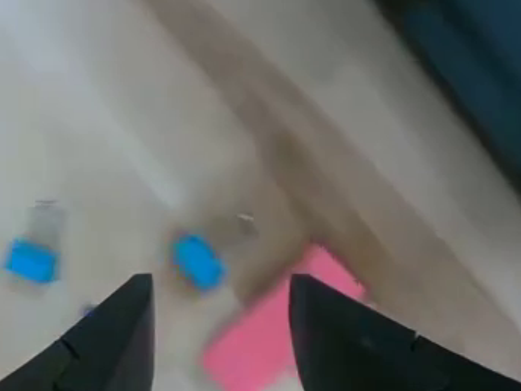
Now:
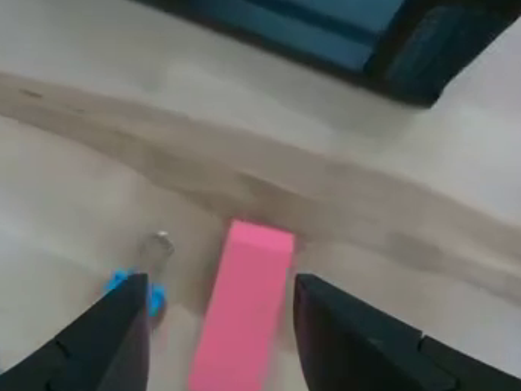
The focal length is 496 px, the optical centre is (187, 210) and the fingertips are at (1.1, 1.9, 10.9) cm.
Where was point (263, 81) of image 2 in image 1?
[424, 129]
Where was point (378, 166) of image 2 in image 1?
[474, 268]
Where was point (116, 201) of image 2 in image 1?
[225, 167]
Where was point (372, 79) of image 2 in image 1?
out of view
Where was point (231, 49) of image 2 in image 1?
[414, 80]
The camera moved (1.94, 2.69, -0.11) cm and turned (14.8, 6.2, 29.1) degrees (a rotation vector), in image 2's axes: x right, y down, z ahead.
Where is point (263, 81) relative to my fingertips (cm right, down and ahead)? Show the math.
In image 1: (424, 129)
Lens distortion: small
Corrected for the turn = (424, 129) rotated by (-14.8, -6.2, -29.1) degrees = (323, 169)
Disparity in y = 169 - 81 = 88 px
Pixels from centre = 169 - 210 = -41 px
Depth = (focal length * move down - pixels from centre * move ahead) / disparity = (496 * 2.69 - (-41) * (-0.11)) / 88 = (1334.24 - 4.51) / 88 = 1329.73 / 88 = 15.1 cm
Right of the camera = (x - centre x) * depth / focal length = (263 - 187) * 15.1 / 496 = 2.3 cm
Down from the camera = (y - centre y) * depth / focal length = (81 - 210) * 15.1 / 496 = -3.9 cm
From the fingertips = (right, down, depth) - fingertips = (2.3, -3.9, 15.1) - (1.1, 1.9, 10.9) = (1.2, -5.8, 4.2) cm
Between the fingers? no
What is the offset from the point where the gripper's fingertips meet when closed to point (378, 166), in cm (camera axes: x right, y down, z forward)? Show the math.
In image 1: (474, 268)
Lens distortion: small
Corrected for the turn = (474, 268) rotated by (-14.8, -6.2, -29.1) degrees = (438, 258)
Disparity in y = 258 - 166 = 92 px
Pixels from centre = 258 - 210 = 48 px
Depth = (focal length * move down - pixels from centre * move ahead) / disparity = (496 * 2.69 - 48 * (-0.11)) / 92 = (1334.24 - (-5.28)) / 92 = 1339.52 / 92 = 14.6 cm
Right of the camera = (x - centre x) * depth / focal length = (378 - 187) * 14.6 / 496 = 5.6 cm
Down from the camera = (y - centre y) * depth / focal length = (166 - 210) * 14.6 / 496 = -1.3 cm
From the fingertips = (right, down, depth) - fingertips = (5.6, -1.3, 14.6) - (1.1, 1.9, 10.9) = (4.5, -3.2, 3.7) cm
Between the fingers? no
